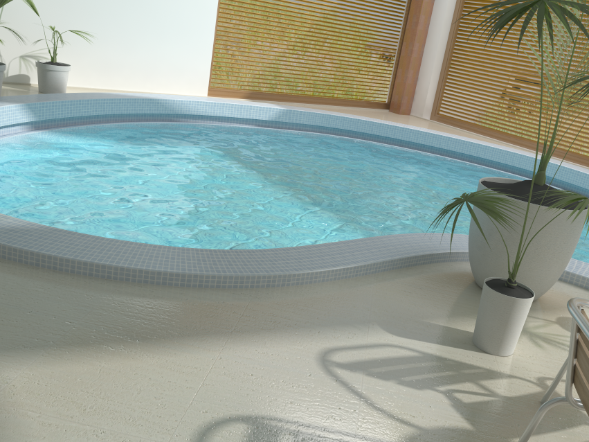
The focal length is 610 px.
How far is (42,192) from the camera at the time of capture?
5.01 meters

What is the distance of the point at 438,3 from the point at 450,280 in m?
8.78

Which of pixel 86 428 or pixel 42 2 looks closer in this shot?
pixel 86 428

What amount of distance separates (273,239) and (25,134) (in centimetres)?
348

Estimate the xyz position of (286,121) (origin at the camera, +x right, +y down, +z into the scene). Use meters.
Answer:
(-0.13, -1.54, 9.53)

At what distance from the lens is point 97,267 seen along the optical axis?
312cm

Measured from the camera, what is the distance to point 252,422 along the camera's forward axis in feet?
7.30

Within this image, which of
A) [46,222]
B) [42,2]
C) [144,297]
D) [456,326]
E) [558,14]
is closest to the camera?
[558,14]

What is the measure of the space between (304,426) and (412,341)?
95cm

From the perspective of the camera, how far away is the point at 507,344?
9.77 ft

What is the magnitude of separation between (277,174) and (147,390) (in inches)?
183

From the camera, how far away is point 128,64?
347 inches

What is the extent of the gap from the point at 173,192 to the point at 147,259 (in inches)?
93.9

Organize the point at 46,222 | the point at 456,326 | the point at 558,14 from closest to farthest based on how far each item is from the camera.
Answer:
the point at 558,14
the point at 456,326
the point at 46,222

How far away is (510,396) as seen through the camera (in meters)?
2.66

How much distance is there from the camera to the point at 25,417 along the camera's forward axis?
2077 millimetres

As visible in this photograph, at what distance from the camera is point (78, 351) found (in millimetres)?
2490

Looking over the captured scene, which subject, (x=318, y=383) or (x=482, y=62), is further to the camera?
(x=482, y=62)

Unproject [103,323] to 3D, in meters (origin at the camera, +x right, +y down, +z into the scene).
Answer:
(-0.83, 0.45, 2.72)

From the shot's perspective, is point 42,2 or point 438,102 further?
point 438,102

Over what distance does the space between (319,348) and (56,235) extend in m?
1.59

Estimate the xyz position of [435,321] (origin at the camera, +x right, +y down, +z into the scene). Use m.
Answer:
(0.75, 0.54, 3.27)

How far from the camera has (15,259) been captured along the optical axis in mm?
3161
